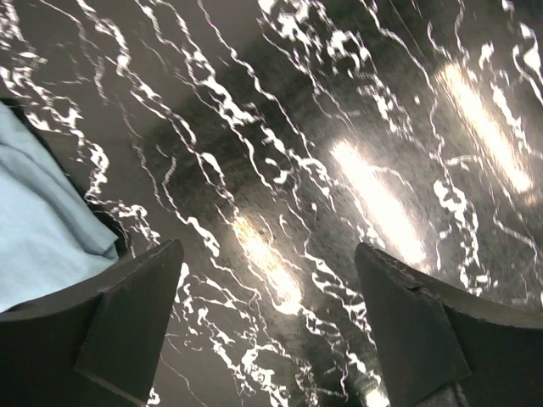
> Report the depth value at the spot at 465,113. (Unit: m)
0.35
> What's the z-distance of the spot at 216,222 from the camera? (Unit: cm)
37
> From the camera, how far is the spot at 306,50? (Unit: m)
0.34
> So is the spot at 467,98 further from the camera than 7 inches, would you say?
Yes.
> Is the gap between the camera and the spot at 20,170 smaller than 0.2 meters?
No.
